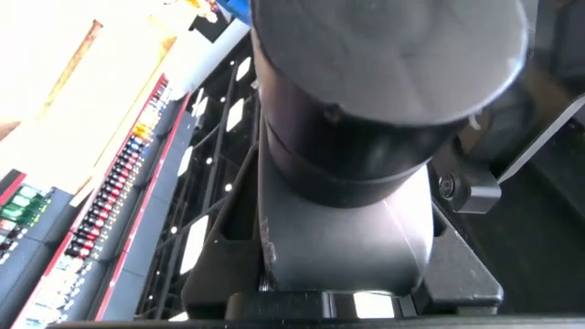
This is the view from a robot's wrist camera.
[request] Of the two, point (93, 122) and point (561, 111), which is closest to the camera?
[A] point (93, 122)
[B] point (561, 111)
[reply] B
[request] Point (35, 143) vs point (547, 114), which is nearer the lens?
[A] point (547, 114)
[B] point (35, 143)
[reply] A
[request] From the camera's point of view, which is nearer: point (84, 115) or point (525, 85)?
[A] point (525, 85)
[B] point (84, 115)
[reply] A
